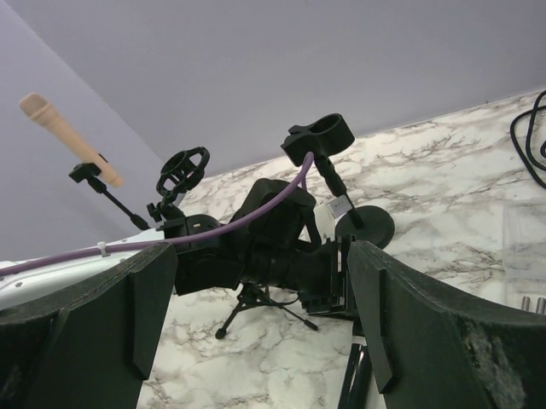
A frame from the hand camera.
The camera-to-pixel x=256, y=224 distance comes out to 35.2 cm.
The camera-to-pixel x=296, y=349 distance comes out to 51.8 cm.
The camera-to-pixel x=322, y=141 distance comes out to 45.1 cm.
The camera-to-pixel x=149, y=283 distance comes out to 11.7 cm.
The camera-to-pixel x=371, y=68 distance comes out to 69.0 cm.
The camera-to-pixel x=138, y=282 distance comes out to 10.7 cm.
